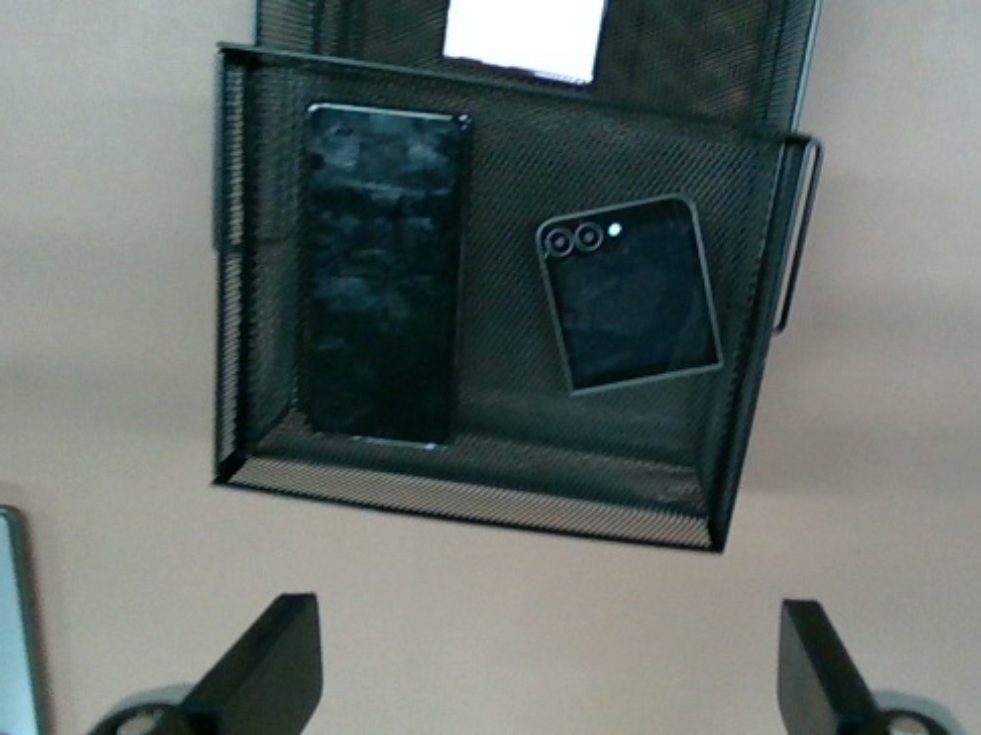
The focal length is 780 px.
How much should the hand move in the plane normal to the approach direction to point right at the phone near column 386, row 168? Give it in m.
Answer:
0.087 left and 0.112 up
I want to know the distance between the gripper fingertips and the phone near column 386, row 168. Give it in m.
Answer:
0.247
